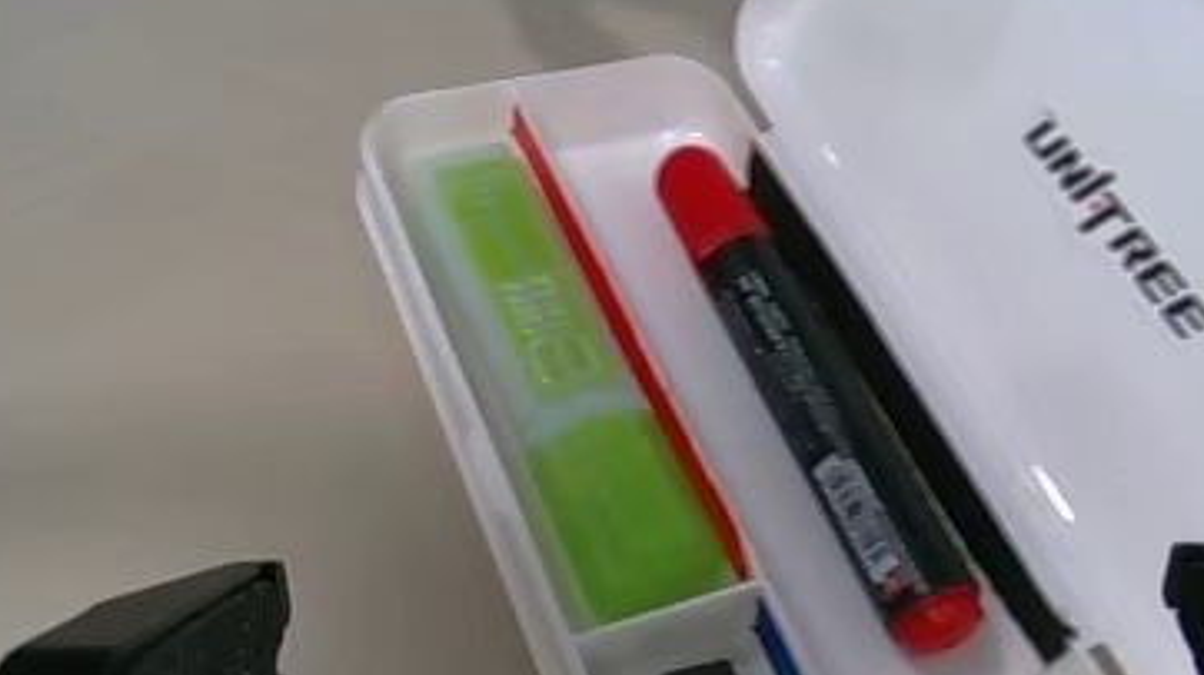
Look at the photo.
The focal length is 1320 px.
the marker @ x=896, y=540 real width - 0.019 m
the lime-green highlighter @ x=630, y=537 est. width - 0.029 m
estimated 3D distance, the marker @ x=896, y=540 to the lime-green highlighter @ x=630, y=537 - 0.050 m
